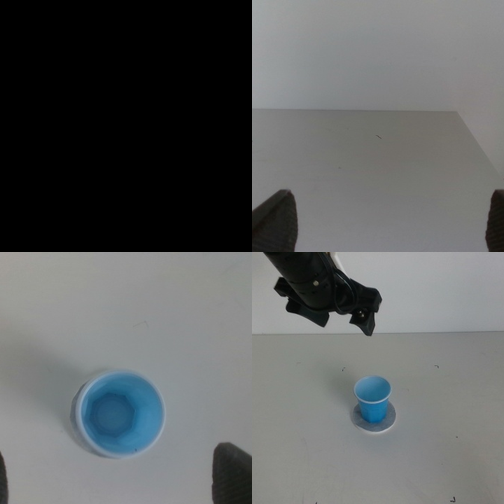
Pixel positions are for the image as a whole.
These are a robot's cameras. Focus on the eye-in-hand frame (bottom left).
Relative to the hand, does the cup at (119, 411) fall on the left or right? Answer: right
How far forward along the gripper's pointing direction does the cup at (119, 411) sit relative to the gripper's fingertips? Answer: about 21.1 centimeters
